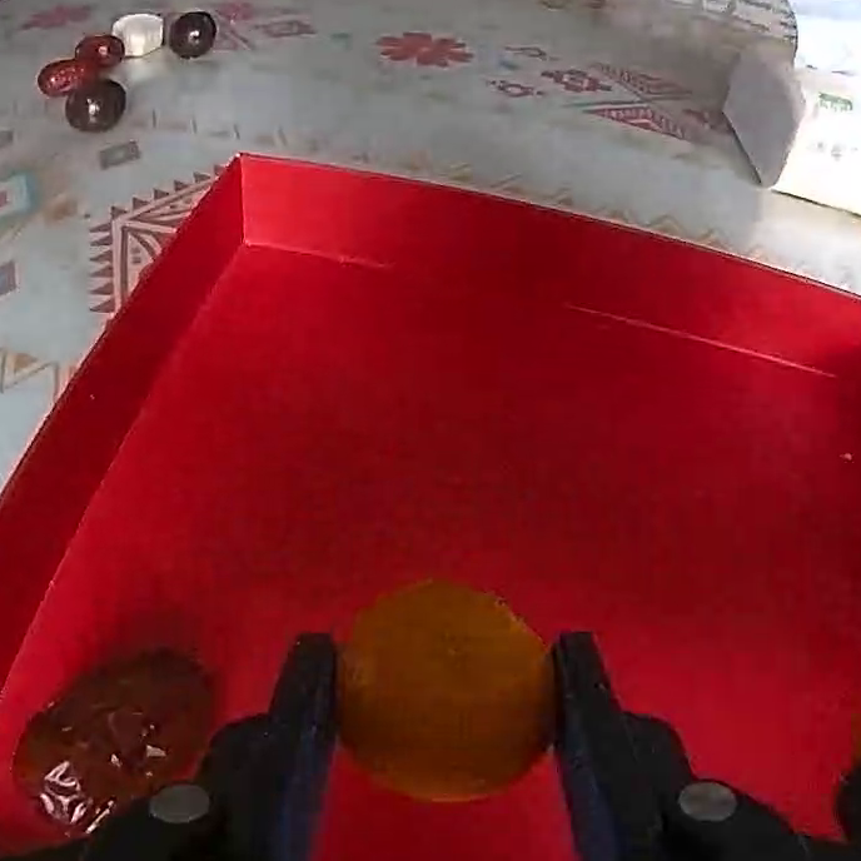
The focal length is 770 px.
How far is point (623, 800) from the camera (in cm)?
7.8
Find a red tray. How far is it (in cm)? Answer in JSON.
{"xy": [357, 388], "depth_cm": 20.8}
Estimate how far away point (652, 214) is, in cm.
29.5
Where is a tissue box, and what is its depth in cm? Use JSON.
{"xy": [857, 145], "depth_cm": 29.3}
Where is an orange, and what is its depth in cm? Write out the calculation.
Position in the image: (447, 687)
Opposite edges: (339, 691), (555, 691)
Apparent span = 555 − 339 = 216 px
Real span ≈ 3.0 cm
Distance from the camera = focal length × real span / apparent span = 770 × 3.0 / 216 = 10.7 cm
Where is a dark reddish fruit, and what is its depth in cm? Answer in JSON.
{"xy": [91, 105], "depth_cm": 28.1}
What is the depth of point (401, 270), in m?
0.24
